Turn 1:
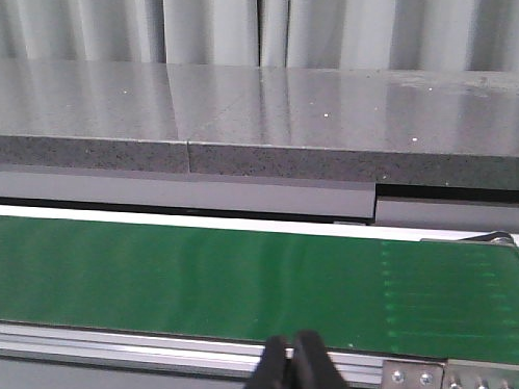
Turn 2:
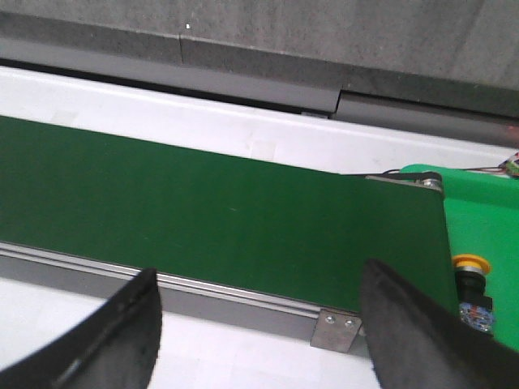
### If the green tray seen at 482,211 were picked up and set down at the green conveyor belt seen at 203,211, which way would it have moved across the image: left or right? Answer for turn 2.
Left.

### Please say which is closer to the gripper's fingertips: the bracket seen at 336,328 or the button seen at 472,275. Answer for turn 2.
The bracket.

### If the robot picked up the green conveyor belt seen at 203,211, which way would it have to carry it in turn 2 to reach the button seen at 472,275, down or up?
Down.

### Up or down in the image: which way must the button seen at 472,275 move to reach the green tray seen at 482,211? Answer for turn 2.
Up.

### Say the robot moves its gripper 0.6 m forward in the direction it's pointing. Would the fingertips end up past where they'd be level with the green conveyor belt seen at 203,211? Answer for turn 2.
Yep.

